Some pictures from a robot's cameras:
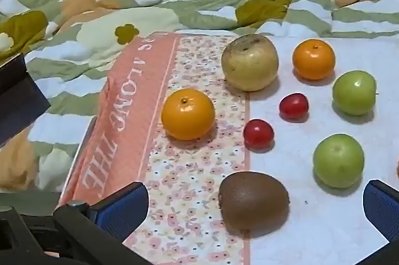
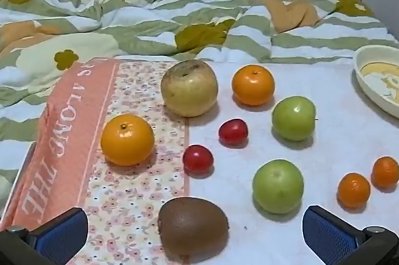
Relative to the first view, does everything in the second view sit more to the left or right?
left
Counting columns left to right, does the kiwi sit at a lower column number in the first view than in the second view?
no
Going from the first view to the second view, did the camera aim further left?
no
